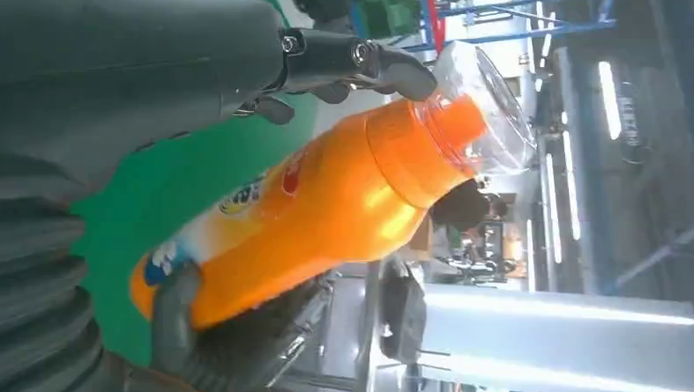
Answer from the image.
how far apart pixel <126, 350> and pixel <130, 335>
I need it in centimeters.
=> 1.6 centimeters.
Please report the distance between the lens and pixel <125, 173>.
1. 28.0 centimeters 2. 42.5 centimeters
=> 2
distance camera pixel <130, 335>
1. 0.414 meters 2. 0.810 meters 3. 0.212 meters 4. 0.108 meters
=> 1
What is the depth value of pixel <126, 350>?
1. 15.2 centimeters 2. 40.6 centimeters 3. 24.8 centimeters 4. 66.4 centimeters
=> 2
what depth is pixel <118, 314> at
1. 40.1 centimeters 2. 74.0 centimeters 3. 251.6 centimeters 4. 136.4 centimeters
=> 1
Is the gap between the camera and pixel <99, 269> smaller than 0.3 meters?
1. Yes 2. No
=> 2
